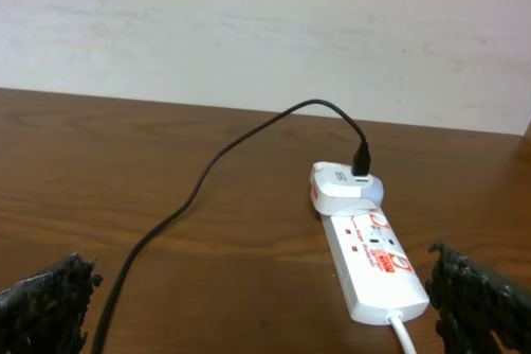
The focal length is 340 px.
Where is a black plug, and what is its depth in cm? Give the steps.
Location: (363, 157)
Endpoints: (361, 141), (361, 175)
Span in pixels = 175 - 141 = 34 px
True span ~ 3.7 cm
Distance from the camera = focal length * true span / span in pixels = 340 * 3.7 / 34 = 37.0 cm
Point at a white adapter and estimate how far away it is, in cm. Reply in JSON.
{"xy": [384, 291], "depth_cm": 27.5}
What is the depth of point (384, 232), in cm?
33.5
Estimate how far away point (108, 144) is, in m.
0.473
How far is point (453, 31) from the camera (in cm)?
56.5
